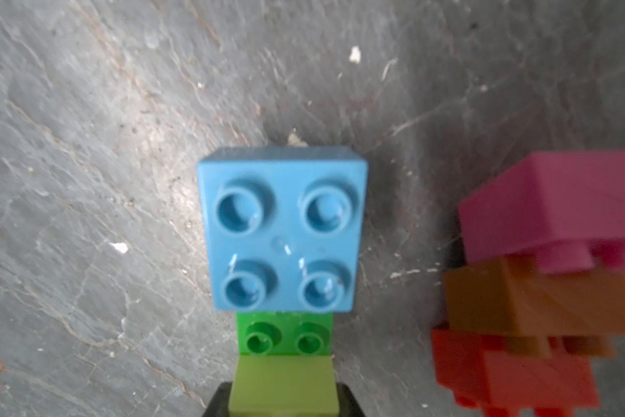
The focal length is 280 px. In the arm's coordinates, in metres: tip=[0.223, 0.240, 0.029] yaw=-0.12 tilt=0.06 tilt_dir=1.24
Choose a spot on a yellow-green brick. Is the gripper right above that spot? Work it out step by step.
Yellow-green brick: at (284, 386)
Spot straight below the gripper: (290, 396)
Gap right in the image ≈ -0.002 m
Gap up in the image ≈ 0.013 m
Image right, in the arm's axes = (cos(yaw), sin(yaw)) = (cos(-0.12), sin(-0.12)) = (0.993, -0.120)
Image up, in the arm's axes = (-sin(yaw), cos(yaw)) = (0.120, 0.993)
Move = gap right × image right + gap up × image up = -0.002 × (0.993, -0.120) + 0.013 × (0.120, 0.993) = (0.000, 0.013) m
New position = tip + move = (0.223, 0.240) + (0.000, 0.013) = (0.223, 0.253) m
Distance to move = √(0.000² + 0.013²) = 0.013 m
Lined up (within 0.02 m)? 0.013 < 0.02, so yes
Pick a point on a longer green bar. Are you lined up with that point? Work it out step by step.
Longer green bar: at (284, 335)
Spot straight below the gripper: (290, 396)
Gap right in the image ≈ -0.003 m
Gap up in the image ≈ 0.021 m
Image right, in the arm's axes = (cos(yaw), sin(yaw)) = (cos(-0.12), sin(-0.12)) = (0.993, -0.120)
Image up, in the arm's axes = (-sin(yaw), cos(yaw)) = (0.120, 0.993)
Move = gap right × image right + gap up × image up = -0.003 × (0.993, -0.120) + 0.021 × (0.120, 0.993) = (0.000, 0.021) m
New position = tip + move = (0.223, 0.240) + (0.000, 0.021) = (0.223, 0.261) m
Distance to move = √(0.000² + 0.021²) = 0.021 m
Lined up (within 0.02 m)? 0.021 ≥ 0.02, so no
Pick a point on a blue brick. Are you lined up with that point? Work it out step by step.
Blue brick: at (282, 228)
Spot straight below the gripper: (290, 396)
Gap right in the image ≈ -0.002 m
Gap up in the image ≈ 0.063 m
Image right, in the arm's axes = (cos(yaw), sin(yaw)) = (cos(-0.12), sin(-0.12)) = (0.993, -0.120)
Image up, in the arm's axes = (-sin(yaw), cos(yaw)) = (0.120, 0.993)
Move = gap right × image right + gap up × image up = -0.002 × (0.993, -0.120) + 0.063 × (0.120, 0.993) = (0.006, 0.063) m
New position = tip + move = (0.223, 0.240) + (0.006, 0.063) = (0.229, 0.303) m
Distance to move = √(0.006² + 0.063²) = 0.063 m
Lined up (within 0.02 m)? 0.063 ≥ 0.02, so no
